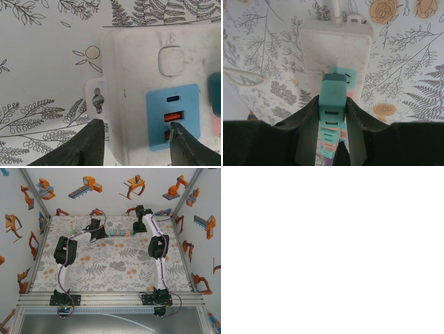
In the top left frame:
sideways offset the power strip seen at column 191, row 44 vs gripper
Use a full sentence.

The lateral shift required before the jaws line up with the power strip seen at column 191, row 44 is 1.2 in right.

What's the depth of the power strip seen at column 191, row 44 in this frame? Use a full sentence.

From the look of it, the power strip seen at column 191, row 44 is 5.7 in from the camera.

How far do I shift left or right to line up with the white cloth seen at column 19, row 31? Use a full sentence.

Lining my fingers up with the white cloth seen at column 19, row 31 takes a sideways move of 2.4 in left.

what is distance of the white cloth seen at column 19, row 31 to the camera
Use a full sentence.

From the lens, the white cloth seen at column 19, row 31 is about 5.5 in away.

